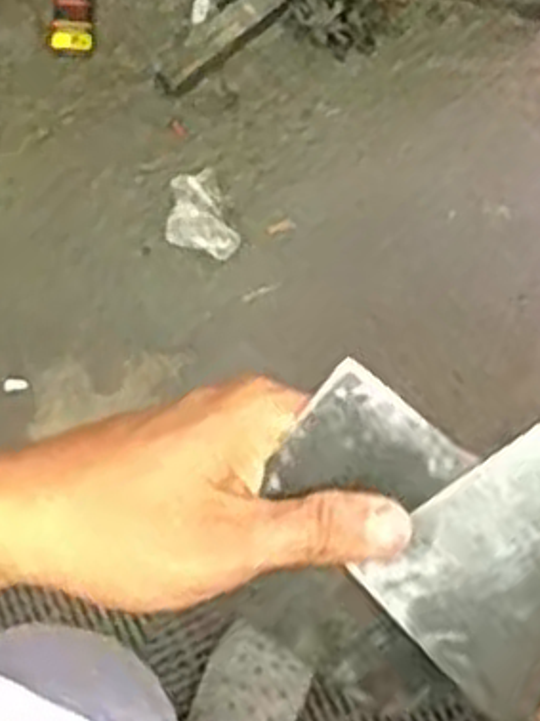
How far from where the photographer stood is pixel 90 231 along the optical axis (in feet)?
5.310

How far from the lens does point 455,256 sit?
1560 millimetres

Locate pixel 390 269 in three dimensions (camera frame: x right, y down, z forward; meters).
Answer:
(0.158, -0.120, 1.572)

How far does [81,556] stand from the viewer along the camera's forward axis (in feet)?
1.326

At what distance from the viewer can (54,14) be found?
5.392 feet

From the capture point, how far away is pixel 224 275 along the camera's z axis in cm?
159.5

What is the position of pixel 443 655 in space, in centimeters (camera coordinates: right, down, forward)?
(6.1, 10.2, 43.7)

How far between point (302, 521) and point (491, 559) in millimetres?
72

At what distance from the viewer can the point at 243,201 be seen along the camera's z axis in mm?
1609

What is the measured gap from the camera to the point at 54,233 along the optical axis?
63.82 inches

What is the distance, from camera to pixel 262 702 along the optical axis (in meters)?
1.415

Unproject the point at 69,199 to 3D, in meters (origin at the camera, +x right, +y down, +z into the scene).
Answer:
(-0.268, -0.218, 1.625)

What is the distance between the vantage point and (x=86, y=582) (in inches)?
15.94
